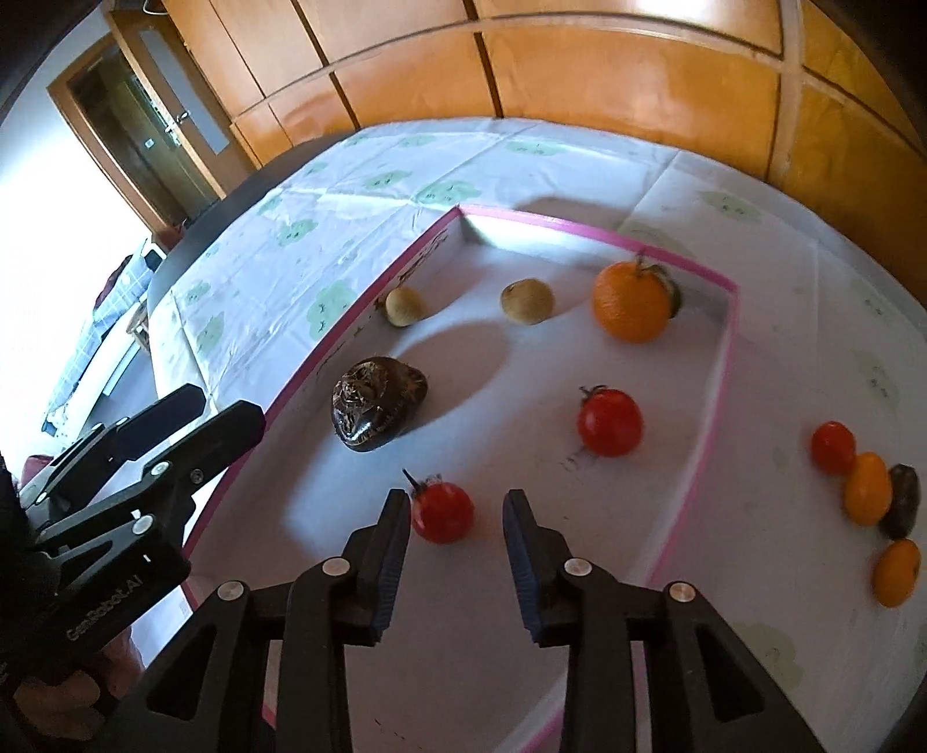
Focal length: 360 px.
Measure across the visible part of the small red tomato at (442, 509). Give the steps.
True size ≈ 2.7 cm
Opposite edges: (437, 478), (448, 543)
Size in pixels = √((448 − 437)² + (543 − 478)²) = 66 px
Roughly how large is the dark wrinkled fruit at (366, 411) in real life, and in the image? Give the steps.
True size ≈ 4.9 cm
Opposite edges: (344, 444), (401, 362)
Size in pixels = √((401 − 344)² + (444 − 362)²) = 100 px
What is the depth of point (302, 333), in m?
0.25
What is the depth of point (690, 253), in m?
0.19
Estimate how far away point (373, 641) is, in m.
0.07
